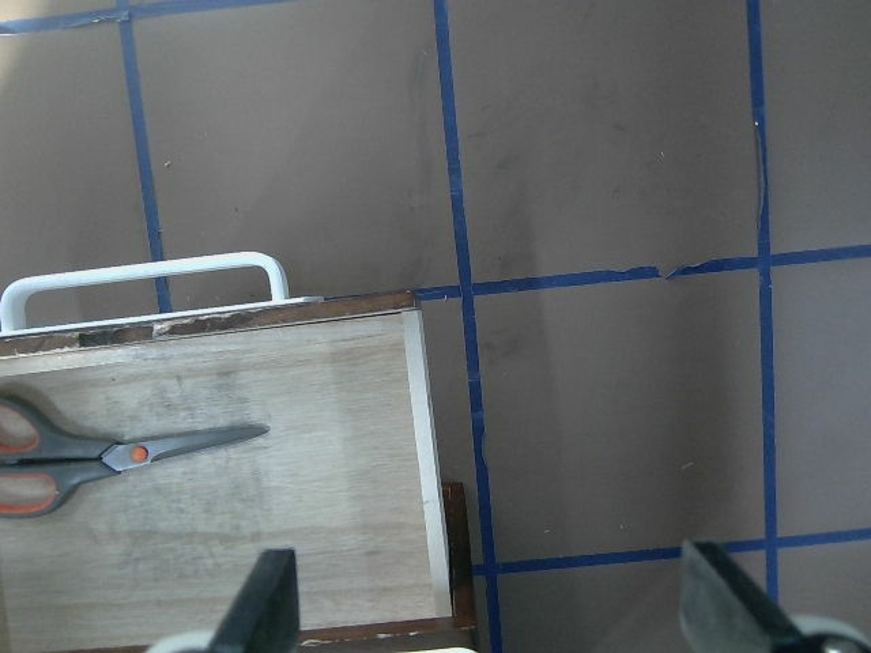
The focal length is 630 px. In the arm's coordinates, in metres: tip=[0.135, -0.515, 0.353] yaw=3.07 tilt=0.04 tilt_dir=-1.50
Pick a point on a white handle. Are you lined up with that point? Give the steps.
White handle: at (14, 302)
Spot straight below the gripper: (459, 370)
Gap right in the picture ≈ -0.260 m
Gap up in the picture ≈ 0.065 m
Picture right, in the arm's axes = (cos(yaw), sin(yaw)) = (cos(3.07), sin(3.07)) = (-0.997, 0.072)
Picture up, in the arm's axes = (-sin(yaw), cos(yaw)) = (-0.072, -0.997)
Move = gap right × picture right + gap up × picture up = -0.260 × (-0.997, 0.072) + 0.065 × (-0.072, -0.997) = (0.255, -0.084) m
Target = tip + move = (0.135, -0.515) + (0.255, -0.084) = (0.390, -0.599) m
Length of the move = √(0.255² + (-0.084)²) = 0.268 m
Lined up (within 0.02 m)? 0.268 ≥ 0.02, so no
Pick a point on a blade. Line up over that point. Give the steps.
Blade: at (131, 455)
Spot straight below the gripper: (459, 370)
Gap right in the picture ≈ -0.210 m
Gap up in the picture ≈ -0.034 m
Picture right, in the arm's axes = (cos(yaw), sin(yaw)) = (cos(3.07), sin(3.07)) = (-0.997, 0.072)
Picture up, in the arm's axes = (-sin(yaw), cos(yaw)) = (-0.072, -0.997)
Move = gap right × picture right + gap up × picture up = -0.210 × (-0.997, 0.072) + (-0.034) × (-0.072, -0.997) = (0.212, 0.019) m
Target = tip + move = (0.135, -0.515) + (0.212, 0.019) = (0.347, -0.496) m
Length of the move = √(0.212² + 0.019²) = 0.213 m
Lined up to begin with (within 0.02 m)? 0.213 ≥ 0.02, so no
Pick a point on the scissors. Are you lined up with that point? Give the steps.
Scissors: at (46, 461)
Spot straight below the gripper: (459, 370)
Gap right in the picture ≈ -0.264 m
Gap up in the picture ≈ -0.037 m
Picture right, in the arm's axes = (cos(yaw), sin(yaw)) = (cos(3.07), sin(3.07)) = (-0.997, 0.072)
Picture up, in the arm's axes = (-sin(yaw), cos(yaw)) = (-0.072, -0.997)
Move = gap right × picture right + gap up × picture up = -0.264 × (-0.997, 0.072) + (-0.037) × (-0.072, -0.997) = (0.266, 0.018) m
Target = tip + move = (0.135, -0.515) + (0.266, 0.018) = (0.401, -0.497) m
Length of the move = √(0.266² + 0.018²) = 0.267 m
Lined up (within 0.02 m)? 0.267 ≥ 0.02, so no
